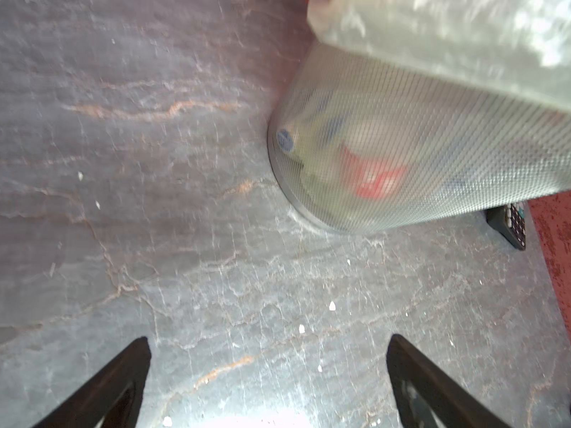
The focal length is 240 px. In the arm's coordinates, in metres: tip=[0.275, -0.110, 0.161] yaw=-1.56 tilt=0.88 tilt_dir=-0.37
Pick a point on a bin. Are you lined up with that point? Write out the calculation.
Bin: pixel (448, 148)
Going straight down, the gripper lands at: (202, 319)
Error right in the image ~ 0.117 m
Error up in the image ~ 0.104 m
Image right, in the arm's axes = (cos(yaw), sin(yaw)) = (cos(-1.56), sin(-1.56)) = (0.011, -1.000)
Image up, in the arm's axes = (-sin(yaw), cos(yaw)) = (1.000, 0.011)
Move = error right * image right + error up * image up = 0.117 * (0.011, -1.000) + 0.104 * (1.000, 0.011) = (0.105, -0.116) m
Target = tip + move = (0.275, -0.110) + (0.105, -0.116) = (0.380, -0.226) m
Distance to move = sqrt(0.105**2 + (-0.116)**2) = 0.156 m
Lined up (within 0.02 m)? 0.156 >= 0.02, so no
